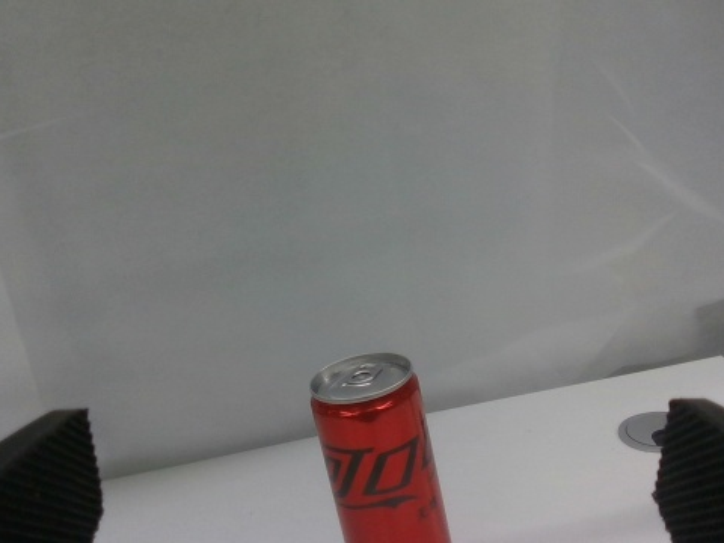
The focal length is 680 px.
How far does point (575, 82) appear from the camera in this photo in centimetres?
56.5

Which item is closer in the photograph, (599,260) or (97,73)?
(97,73)

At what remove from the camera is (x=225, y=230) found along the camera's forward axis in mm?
565

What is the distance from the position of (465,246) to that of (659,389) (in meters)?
0.196

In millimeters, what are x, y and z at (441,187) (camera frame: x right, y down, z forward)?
(66, -70, 573)

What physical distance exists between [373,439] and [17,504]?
0.726 ft

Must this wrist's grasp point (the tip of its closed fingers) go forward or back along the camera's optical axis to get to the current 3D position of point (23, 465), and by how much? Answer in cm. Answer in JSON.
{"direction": "back", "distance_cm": 2.3}

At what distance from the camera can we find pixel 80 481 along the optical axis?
11.2 centimetres

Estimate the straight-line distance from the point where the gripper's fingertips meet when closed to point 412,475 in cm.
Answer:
20.6

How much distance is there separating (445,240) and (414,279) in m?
0.043

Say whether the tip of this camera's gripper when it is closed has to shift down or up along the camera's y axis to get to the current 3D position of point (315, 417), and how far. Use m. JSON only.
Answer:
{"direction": "down", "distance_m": 0.036}

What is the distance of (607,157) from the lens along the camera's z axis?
587 mm

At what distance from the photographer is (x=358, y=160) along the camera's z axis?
1.835 ft

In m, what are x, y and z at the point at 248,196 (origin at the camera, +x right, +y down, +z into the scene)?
(-0.094, -0.062, 0.559)

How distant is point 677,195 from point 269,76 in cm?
36.6

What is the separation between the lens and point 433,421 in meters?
0.590

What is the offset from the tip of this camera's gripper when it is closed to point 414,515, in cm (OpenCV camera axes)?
(2.0, 8.1, 20.0)

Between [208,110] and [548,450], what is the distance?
36.9 cm

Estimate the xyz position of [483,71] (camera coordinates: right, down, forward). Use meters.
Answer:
(0.097, -0.161, 0.552)

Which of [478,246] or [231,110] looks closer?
[231,110]

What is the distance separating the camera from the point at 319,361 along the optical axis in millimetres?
604

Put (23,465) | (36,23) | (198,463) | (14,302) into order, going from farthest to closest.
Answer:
1. (198,463)
2. (14,302)
3. (36,23)
4. (23,465)

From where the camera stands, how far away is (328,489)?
525mm

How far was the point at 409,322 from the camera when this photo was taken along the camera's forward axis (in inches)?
23.72

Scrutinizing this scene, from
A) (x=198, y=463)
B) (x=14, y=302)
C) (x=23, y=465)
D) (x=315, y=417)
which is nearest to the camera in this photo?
(x=23, y=465)

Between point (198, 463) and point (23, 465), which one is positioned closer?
point (23, 465)

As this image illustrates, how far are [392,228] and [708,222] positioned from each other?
11.15 inches
